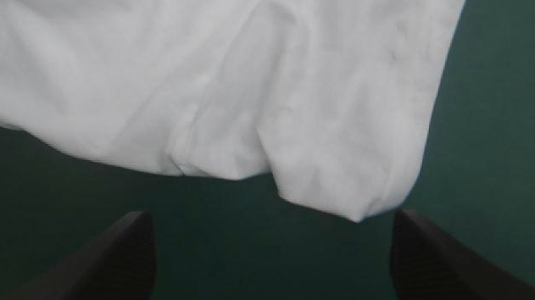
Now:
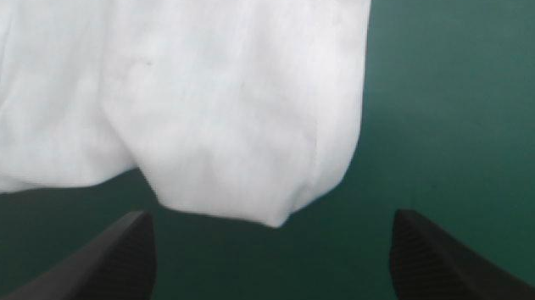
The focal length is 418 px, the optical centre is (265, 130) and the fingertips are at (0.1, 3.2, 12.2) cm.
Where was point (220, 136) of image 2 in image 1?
[326, 160]
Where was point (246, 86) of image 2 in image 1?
[346, 132]
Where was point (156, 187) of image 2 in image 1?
[279, 186]
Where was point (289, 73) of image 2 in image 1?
[377, 127]
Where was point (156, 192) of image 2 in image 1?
[279, 189]
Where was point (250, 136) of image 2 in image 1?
[345, 163]
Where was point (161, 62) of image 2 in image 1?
[297, 110]
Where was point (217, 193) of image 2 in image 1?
[319, 195]
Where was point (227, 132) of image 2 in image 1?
[331, 158]
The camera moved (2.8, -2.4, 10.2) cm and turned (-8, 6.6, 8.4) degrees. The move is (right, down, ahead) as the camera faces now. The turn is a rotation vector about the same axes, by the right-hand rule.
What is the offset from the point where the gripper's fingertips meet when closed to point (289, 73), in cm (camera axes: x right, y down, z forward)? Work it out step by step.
Match in image 1: (377, 127)
Lens distortion: small
With the camera's turn undone = (377, 127) rotated by (8, -6.6, -8.4) degrees = (322, 56)
Disparity in x = 322 − 289 = 33 px
Pixels from centre = 322 − 265 = 57 px
Depth = (focal length × move right − pixels from centre × move ahead) / disparity = (418 × 2.8 − 57 × 10.2) / 33 = (1170.4 − 581.4) / 33 = 589 / 33 = 17.8 cm
Right of the camera = (x − centre x) × depth / focal length = (289 − 265) × 17.8 / 418 = 1.0 cm
Down from the camera = (y − centre y) × depth / focal length = (73 − 130) × 17.8 / 418 = -2.4 cm
Offset = (right, down, depth) − fingertips = (1.0, -2.4, 17.8) − (0.1, 3.2, 12.2) = (0.9, -5.6, 5.6) cm
Between the fingers? no
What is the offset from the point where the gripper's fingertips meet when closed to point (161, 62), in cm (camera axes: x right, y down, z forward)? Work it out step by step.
Match in image 1: (297, 110)
Lens distortion: small
With the camera's turn undone = (297, 110) rotated by (8, -6.6, -8.4) degrees = (241, 50)
Disparity in x = 241 − 161 = 80 px
Pixels from centre = 241 − 265 = -24 px
Depth = (focal length × move right − pixels from centre × move ahead) / disparity = (418 × 2.8 − (-24) × 10.2) / 80 = (1170.4 − (-244.8)) / 80 = 1415.2 / 80 = 17.7 cm
Right of the camera = (x − centre x) × depth / focal length = (161 − 265) × 17.7 / 418 = -4.4 cm
Down from the camera = (y − centre y) × depth / focal length = (62 − 130) × 17.7 / 418 = -2.9 cm
Offset = (right, down, depth) − fingertips = (-4.4, -2.9, 17.7) − (0.1, 3.2, 12.2) = (-4.5, -6.1, 5.5) cm
Between the fingers? no
